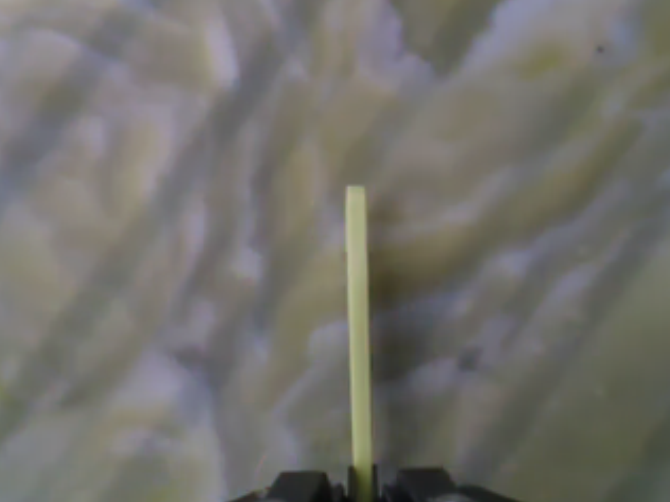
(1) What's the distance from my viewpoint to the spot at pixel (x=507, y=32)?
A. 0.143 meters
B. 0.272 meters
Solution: B. 0.272 meters
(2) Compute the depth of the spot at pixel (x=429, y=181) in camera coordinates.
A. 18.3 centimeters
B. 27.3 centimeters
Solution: B. 27.3 centimeters
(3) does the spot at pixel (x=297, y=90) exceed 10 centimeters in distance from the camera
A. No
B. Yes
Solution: B. Yes
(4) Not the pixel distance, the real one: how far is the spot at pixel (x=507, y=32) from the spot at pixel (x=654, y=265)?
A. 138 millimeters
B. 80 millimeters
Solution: B. 80 millimeters
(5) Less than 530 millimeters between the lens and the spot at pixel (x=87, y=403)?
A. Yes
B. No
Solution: A. Yes
